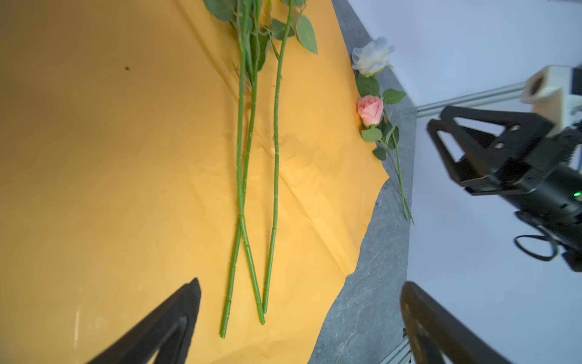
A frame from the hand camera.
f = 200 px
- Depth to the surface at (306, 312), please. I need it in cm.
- 31.4 centimeters
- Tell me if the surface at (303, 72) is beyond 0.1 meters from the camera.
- yes
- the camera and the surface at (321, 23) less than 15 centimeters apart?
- no
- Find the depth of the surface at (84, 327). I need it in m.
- 0.150 meters
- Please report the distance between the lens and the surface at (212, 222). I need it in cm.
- 21.6 centimeters
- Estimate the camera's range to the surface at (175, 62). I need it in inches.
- 7.6 inches
